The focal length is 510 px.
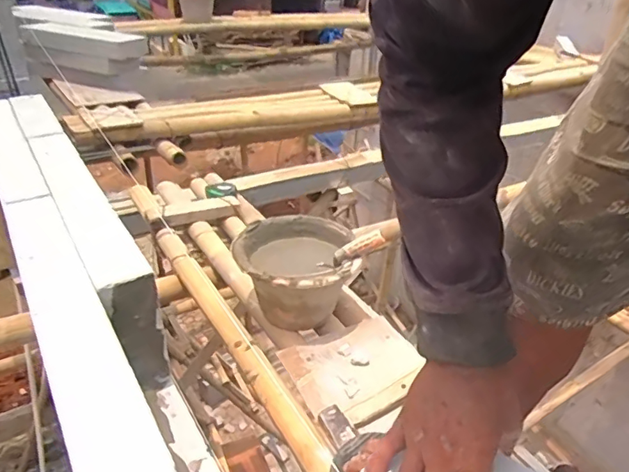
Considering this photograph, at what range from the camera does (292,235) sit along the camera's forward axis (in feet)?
3.619

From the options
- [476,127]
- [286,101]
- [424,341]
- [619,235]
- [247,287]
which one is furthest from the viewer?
[286,101]

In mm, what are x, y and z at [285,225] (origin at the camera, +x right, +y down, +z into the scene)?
(-63, -22, 1089)

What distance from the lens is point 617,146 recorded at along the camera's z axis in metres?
0.424

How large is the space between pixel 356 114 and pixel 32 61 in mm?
1429

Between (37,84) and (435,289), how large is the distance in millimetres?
2408

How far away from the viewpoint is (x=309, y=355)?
0.960 meters

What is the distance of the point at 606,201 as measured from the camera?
1.426 ft

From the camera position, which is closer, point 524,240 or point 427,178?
point 427,178

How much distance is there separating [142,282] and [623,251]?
21.10 inches

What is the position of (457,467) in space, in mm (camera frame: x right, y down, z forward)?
(98, 159, 342)

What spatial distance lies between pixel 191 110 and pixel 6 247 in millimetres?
825

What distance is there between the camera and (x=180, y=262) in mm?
1170

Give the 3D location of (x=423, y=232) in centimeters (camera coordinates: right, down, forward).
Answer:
(8.0, -0.2, 37.3)

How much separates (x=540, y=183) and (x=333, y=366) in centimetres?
56.0

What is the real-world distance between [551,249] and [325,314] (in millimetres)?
617

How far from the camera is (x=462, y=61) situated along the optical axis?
0.312 metres

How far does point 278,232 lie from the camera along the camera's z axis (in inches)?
42.81

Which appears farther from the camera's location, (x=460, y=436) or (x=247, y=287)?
(x=247, y=287)

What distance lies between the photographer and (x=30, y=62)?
2228mm

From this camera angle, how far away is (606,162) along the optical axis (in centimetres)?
43.0

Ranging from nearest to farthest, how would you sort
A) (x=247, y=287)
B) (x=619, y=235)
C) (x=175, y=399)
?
(x=619, y=235), (x=175, y=399), (x=247, y=287)

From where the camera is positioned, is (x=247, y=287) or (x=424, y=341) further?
(x=247, y=287)
